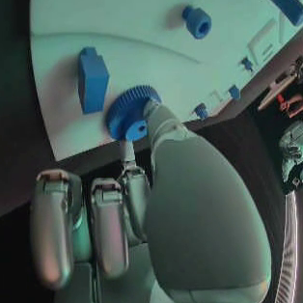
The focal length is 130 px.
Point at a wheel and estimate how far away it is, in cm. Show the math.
Position in the image: (132, 112)
Opposite edges: (118, 139), (143, 85)
Span in pixels = √((143 − 118)² + (139 − 85)²) = 60 px
Physical span ≈ 5.2 cm
Distance = focal length × physical span ÷ span in pixels = 130 × 5.2 ÷ 60 = 11.3 cm
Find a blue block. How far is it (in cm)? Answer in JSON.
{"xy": [93, 79], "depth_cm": 5.1}
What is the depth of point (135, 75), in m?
0.095
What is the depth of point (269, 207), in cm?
121.7
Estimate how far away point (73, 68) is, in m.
0.059
